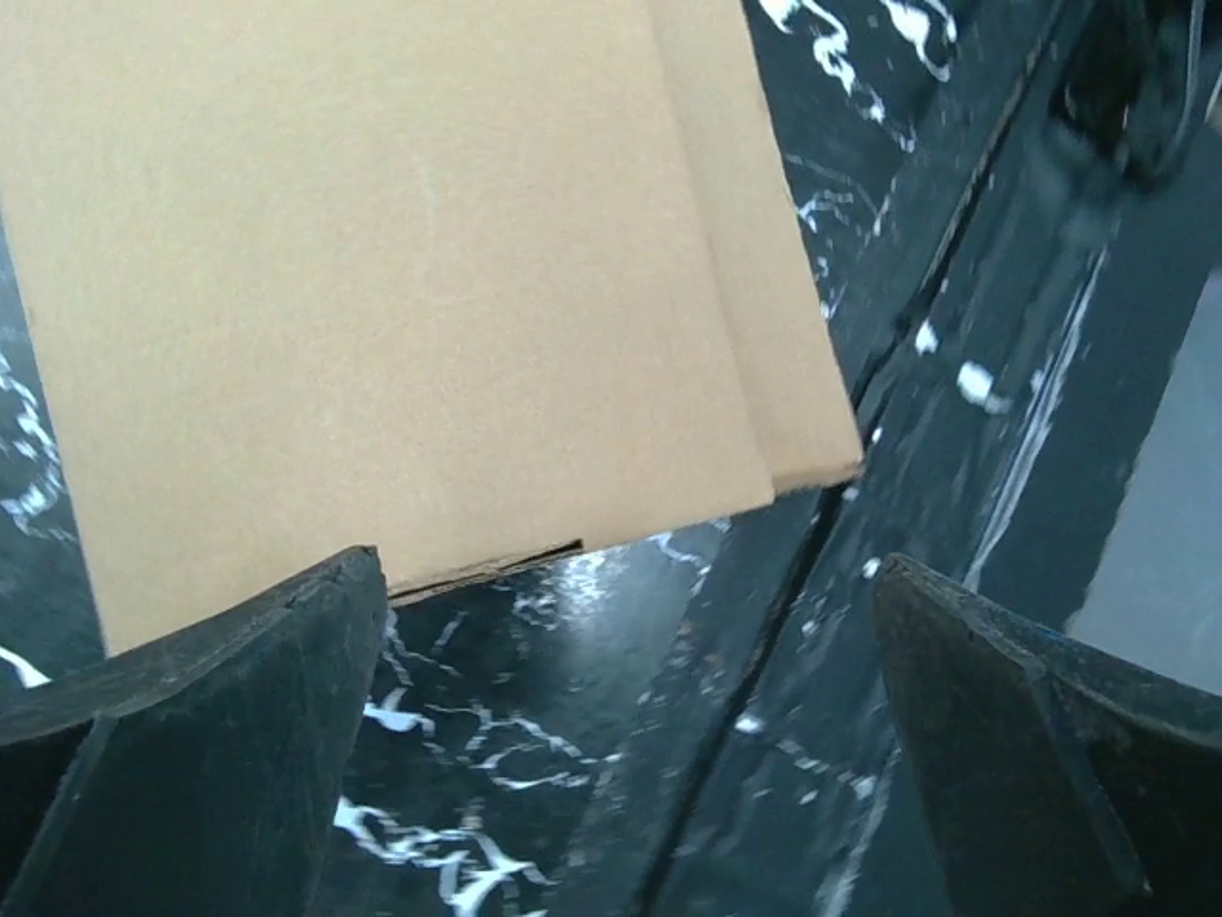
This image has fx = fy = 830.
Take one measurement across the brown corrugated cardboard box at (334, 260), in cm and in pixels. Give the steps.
Actual span ≈ 24.1 cm
Opposite edges: (33, 334), (773, 153)
Apparent span = √((773 − 33)² + (334 − 153)²) = 762 px
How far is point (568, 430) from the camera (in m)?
0.231
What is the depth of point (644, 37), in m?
0.247
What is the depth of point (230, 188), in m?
0.211
